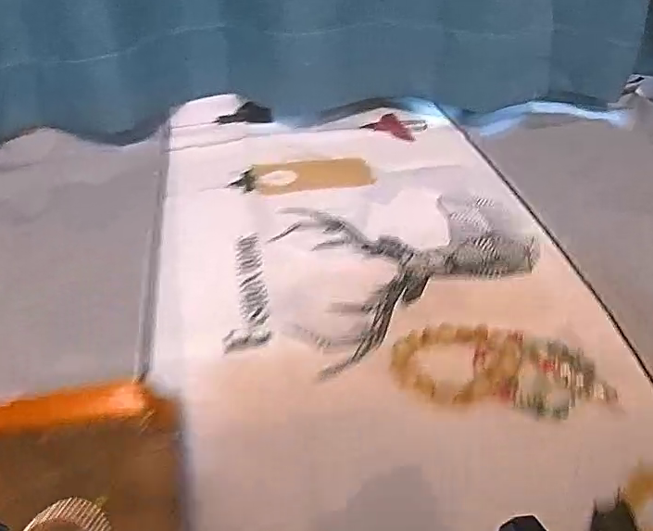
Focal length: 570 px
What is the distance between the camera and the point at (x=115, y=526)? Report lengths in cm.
24.6 centimeters

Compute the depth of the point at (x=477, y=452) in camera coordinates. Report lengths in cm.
28.1 centimeters

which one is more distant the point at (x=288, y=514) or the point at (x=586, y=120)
the point at (x=586, y=120)

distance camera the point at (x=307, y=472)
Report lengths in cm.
27.4 centimeters

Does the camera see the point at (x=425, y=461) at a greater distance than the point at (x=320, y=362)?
nope

